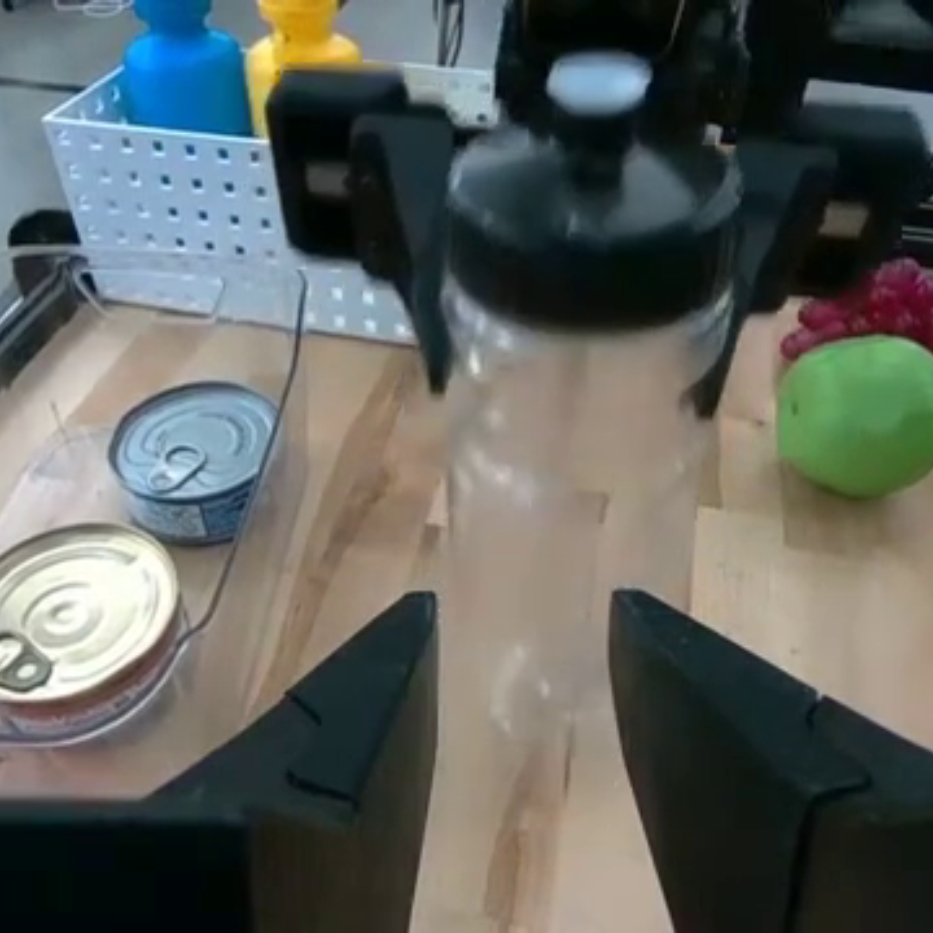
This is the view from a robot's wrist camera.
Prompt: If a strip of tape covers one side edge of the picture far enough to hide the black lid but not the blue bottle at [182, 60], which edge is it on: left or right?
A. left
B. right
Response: B.

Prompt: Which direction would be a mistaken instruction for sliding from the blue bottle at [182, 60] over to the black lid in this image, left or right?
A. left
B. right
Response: A.

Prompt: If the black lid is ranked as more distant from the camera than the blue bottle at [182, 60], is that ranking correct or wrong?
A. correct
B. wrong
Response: B.

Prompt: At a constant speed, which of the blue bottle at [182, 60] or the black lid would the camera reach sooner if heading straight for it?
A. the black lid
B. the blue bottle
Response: A.

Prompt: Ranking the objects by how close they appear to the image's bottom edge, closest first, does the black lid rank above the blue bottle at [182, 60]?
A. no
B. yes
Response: B.

